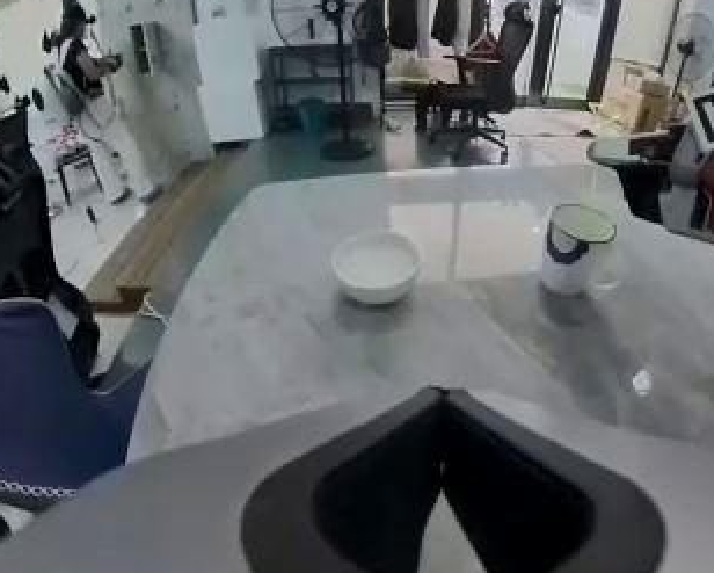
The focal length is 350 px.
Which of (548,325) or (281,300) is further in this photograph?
(281,300)

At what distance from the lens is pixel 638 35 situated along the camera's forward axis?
2427mm

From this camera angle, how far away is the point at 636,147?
26.1 cm

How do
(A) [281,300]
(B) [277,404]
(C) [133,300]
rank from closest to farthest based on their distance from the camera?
(B) [277,404] → (A) [281,300] → (C) [133,300]

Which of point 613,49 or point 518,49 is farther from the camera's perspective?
point 613,49

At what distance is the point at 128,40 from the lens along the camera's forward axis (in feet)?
7.385

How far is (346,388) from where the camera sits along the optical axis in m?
0.328

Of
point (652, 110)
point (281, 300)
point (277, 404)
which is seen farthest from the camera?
point (652, 110)

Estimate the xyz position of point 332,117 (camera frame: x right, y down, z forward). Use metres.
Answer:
(-0.257, -1.470, 2.877)

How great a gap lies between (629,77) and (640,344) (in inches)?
149.15

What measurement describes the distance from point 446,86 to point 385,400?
2.733 metres

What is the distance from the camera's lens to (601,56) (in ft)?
8.795

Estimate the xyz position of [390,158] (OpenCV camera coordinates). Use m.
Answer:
(0.224, -0.920, 2.415)

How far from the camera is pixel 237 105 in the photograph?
264.4 cm

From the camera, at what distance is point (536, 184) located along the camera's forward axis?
0.571 metres

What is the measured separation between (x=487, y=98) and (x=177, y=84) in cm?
253.2

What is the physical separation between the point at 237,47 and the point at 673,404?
311.1 centimetres

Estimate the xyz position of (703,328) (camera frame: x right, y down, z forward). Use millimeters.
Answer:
(399, 70, 294)

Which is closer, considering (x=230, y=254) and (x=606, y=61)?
(x=230, y=254)

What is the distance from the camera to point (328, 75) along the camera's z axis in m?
2.771

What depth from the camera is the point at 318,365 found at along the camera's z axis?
349mm

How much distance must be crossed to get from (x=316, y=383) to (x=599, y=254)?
0.313 metres

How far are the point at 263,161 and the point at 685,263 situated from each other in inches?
102.74
